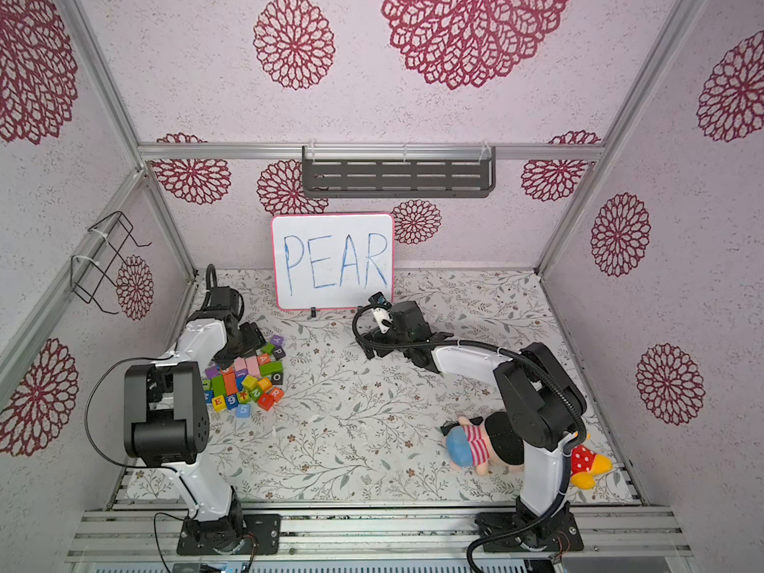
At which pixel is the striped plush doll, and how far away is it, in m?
(468, 445), 0.807 m
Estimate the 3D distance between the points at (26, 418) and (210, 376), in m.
0.382
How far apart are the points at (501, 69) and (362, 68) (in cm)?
30.9
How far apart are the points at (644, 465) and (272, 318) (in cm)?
100.9
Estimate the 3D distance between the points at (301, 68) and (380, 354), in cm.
66.9
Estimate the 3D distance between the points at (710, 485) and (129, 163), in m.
1.444
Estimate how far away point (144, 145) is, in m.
0.940
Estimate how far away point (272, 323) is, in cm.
110.6
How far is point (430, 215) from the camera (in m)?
1.130
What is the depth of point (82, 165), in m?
0.779
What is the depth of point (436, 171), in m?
0.945
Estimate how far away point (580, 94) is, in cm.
86.0
